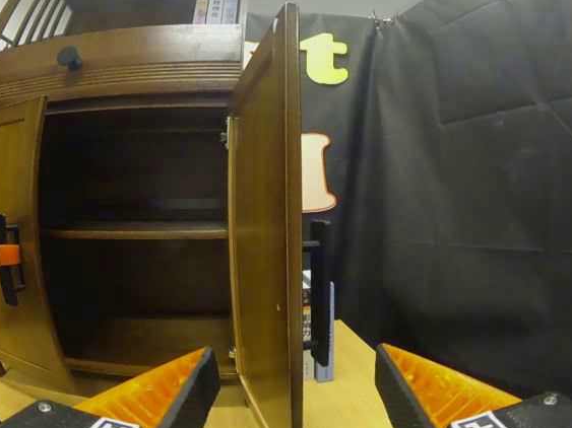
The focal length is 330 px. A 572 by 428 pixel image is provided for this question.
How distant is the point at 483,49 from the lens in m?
0.57

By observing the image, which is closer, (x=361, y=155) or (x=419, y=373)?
(x=419, y=373)

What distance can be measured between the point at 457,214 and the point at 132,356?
27.73 inches

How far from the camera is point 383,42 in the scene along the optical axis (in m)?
0.90

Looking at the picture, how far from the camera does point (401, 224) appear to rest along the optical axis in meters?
0.80

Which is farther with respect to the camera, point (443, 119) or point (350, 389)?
point (443, 119)

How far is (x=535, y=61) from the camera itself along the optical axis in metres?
0.45

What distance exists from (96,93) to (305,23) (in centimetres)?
87.9

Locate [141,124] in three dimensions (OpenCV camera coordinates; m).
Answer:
(-0.214, -0.149, 0.430)

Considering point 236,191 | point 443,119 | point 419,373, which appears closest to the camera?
point 419,373

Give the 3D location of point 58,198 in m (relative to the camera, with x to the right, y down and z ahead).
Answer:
(-0.424, -0.030, 0.497)

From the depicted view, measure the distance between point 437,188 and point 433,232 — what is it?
0.397ft

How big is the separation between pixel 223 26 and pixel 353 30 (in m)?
0.78

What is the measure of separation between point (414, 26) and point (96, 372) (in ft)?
3.91

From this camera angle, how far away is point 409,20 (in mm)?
786

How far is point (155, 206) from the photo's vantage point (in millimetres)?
548

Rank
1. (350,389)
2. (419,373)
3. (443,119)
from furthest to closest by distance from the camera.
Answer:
1. (443,119)
2. (350,389)
3. (419,373)

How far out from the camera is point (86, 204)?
0.53 meters

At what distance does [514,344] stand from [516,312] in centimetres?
7.6

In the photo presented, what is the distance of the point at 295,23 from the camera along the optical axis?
146 mm

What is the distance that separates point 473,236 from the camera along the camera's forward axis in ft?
2.01

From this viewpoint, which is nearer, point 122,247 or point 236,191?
point 236,191

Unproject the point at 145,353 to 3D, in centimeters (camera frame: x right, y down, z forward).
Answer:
(-21.4, 24.2, 42.1)
